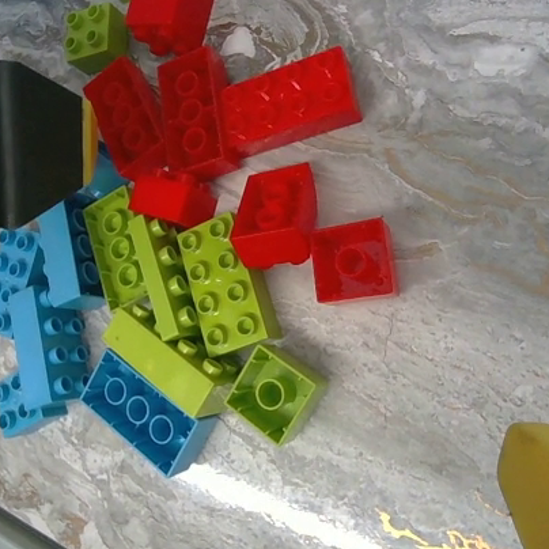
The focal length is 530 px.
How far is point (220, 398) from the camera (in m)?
0.245
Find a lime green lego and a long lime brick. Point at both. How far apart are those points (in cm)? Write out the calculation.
Lime green lego: pixel (276, 394), depth: about 23.6 cm
Long lime brick: pixel (192, 378), depth: about 23.5 cm
Gap in the image plane: about 3.8 cm
Depth gap = 23.6 - 23.5 = 0.1 cm
Straight-line distance = sqrt(gap in the image plane^2 + depth gap^2) = sqrt(3.8^2 + 0.1^2) = 3.8 cm
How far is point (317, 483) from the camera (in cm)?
23.6
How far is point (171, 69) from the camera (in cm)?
28.1
